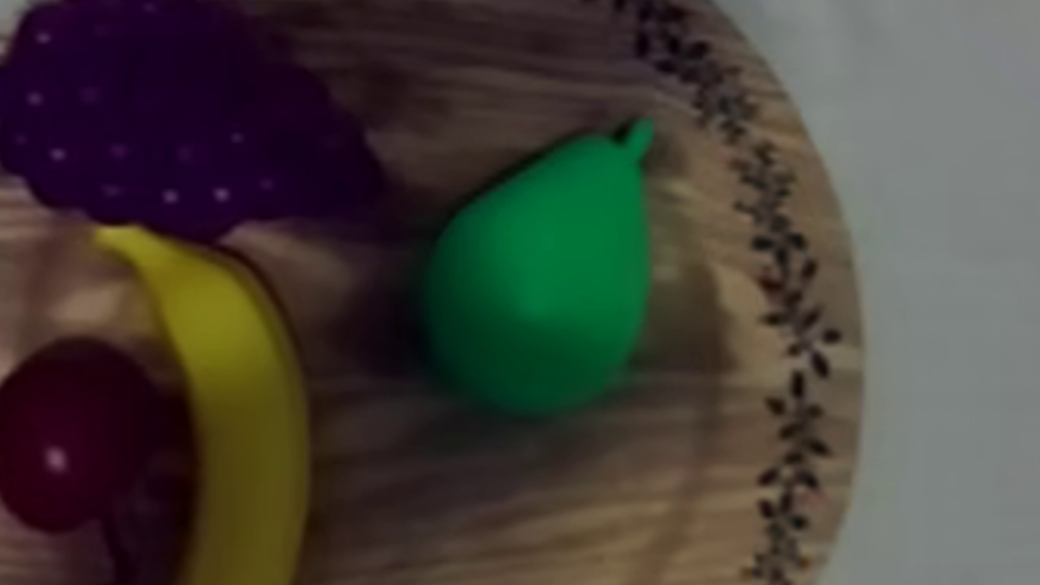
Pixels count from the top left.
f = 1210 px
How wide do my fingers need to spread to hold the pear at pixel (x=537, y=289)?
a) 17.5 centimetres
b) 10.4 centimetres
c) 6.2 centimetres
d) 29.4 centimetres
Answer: c
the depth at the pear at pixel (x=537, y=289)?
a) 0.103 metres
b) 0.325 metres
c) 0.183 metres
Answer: b
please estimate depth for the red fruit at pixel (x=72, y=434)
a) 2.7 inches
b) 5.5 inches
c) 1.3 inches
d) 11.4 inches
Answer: d
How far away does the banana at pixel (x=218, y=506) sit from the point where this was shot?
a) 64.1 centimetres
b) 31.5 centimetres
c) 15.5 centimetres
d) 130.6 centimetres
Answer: b
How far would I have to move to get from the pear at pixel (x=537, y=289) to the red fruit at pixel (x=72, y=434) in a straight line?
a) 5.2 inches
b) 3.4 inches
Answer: a
